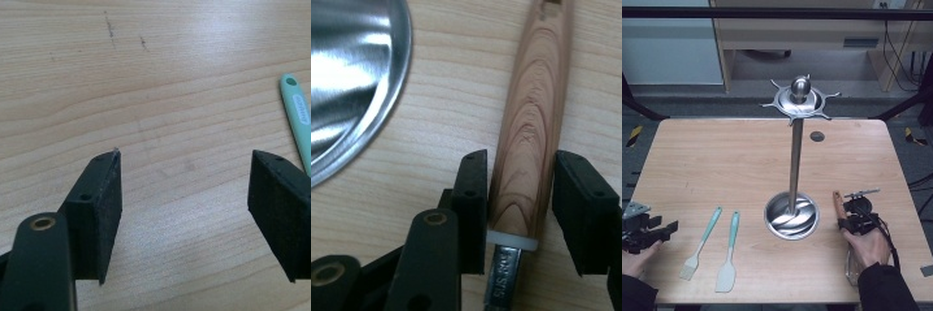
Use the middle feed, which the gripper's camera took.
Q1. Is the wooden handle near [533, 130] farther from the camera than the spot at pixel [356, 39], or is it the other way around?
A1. spot at pixel [356, 39]

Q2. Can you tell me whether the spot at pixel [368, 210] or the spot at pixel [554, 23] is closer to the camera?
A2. spot at pixel [554, 23]

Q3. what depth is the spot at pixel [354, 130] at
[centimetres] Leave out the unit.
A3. 12.8

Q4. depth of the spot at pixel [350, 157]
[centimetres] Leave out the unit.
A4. 12.7

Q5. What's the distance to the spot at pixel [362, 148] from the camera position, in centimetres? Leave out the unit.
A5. 12.8

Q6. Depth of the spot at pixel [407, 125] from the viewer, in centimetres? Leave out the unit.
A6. 12.9

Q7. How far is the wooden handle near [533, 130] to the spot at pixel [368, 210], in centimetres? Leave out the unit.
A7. 7.8

